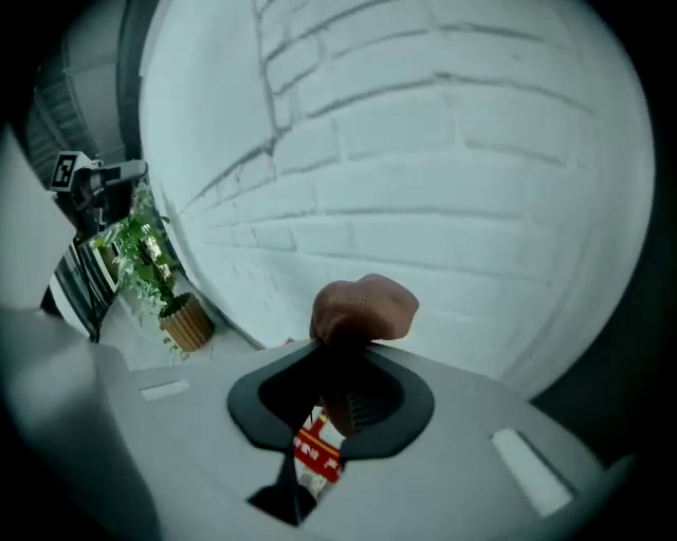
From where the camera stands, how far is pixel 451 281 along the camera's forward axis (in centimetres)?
19.3

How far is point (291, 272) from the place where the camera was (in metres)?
0.345

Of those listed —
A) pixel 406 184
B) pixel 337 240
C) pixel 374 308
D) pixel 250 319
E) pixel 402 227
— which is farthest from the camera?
pixel 250 319

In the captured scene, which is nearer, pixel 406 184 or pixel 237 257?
pixel 406 184

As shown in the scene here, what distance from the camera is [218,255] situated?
531mm

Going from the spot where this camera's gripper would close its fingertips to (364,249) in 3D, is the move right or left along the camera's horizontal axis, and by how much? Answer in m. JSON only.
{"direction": "right", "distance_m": 0.043}

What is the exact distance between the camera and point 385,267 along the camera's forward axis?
232 mm

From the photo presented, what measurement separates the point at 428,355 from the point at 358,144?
1.210 feet

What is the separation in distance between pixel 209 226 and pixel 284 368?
605 millimetres

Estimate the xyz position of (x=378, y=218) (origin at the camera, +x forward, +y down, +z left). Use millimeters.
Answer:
(199, -63, -50)

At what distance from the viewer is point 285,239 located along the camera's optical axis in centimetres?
30.1

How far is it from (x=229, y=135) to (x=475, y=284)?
0.484m

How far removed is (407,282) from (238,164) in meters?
0.376

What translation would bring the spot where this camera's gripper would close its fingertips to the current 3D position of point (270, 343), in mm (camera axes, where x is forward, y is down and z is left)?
(695, 379, 382)

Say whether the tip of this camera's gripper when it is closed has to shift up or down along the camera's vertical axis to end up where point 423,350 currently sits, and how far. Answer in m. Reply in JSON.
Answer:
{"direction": "down", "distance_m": 0.107}

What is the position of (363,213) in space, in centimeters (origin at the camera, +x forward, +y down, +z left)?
(20.5, -7.1, -3.1)

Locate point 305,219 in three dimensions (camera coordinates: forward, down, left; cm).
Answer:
(25.4, -7.9, 5.7)

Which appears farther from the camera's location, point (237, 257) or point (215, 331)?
point (215, 331)

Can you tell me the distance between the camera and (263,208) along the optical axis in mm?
285

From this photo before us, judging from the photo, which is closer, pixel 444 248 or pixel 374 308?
pixel 374 308

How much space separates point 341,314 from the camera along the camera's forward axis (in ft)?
0.317

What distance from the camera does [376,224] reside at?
0.205 m

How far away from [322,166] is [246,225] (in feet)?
0.816

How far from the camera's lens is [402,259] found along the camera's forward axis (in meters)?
0.212

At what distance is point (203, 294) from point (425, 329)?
6.228 feet

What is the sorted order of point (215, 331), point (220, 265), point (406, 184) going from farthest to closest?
1. point (215, 331)
2. point (220, 265)
3. point (406, 184)

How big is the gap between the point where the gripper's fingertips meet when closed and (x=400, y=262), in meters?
0.155
